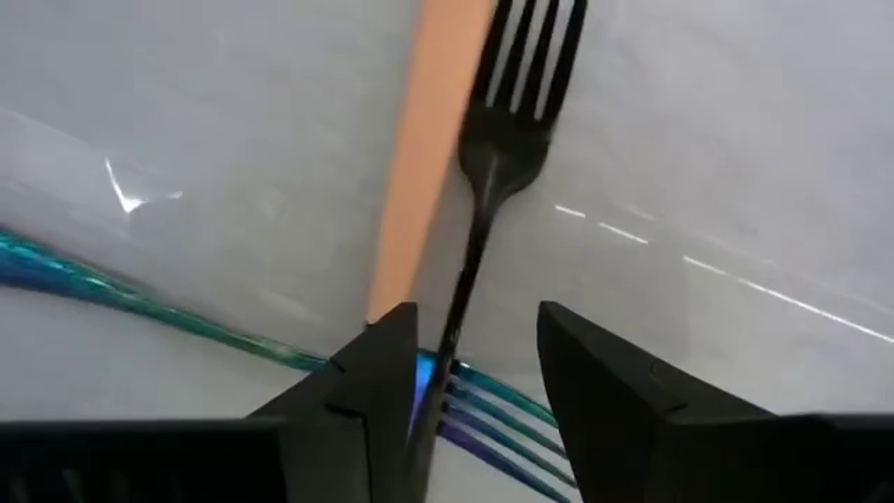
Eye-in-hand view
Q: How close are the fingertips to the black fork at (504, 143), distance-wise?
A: 54 mm
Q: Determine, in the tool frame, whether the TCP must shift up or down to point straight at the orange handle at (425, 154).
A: up
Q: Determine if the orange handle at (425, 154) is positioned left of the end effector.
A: yes
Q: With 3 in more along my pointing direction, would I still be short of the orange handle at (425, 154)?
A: no
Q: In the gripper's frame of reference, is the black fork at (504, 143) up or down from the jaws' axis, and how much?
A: up 38 mm
